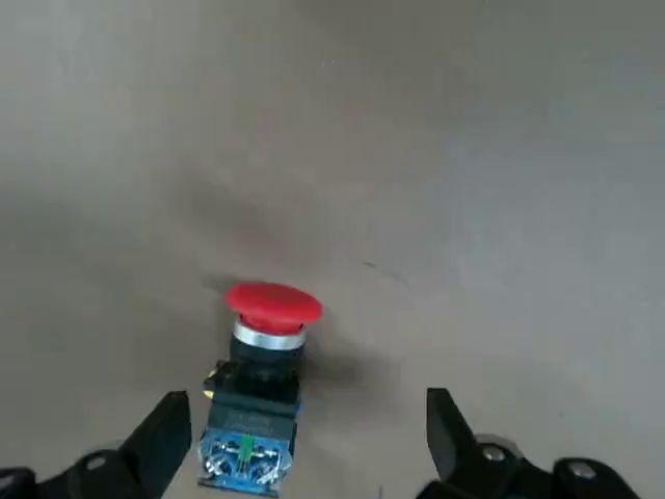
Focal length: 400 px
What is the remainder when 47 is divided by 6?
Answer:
5
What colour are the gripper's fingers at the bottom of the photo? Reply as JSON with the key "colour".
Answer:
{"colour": "black"}
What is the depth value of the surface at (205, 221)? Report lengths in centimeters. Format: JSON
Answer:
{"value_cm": 17.0}
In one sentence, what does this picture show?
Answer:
A mushroom-headed push button switch lies on a plain greyish surface between the two fingers of a gripper.
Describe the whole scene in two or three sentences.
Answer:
The camera looks at a plain, greyish surface with soft shadows and a few faint marks. A push button switch with a rounded red head, a silver-coloured collar and a dark body ending in a translucent blue part lies near the lower left of centre. Two black gripper fingers with visible fasteners reach in from the bottom corners.
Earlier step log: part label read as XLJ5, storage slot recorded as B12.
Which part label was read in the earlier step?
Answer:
XLJ5
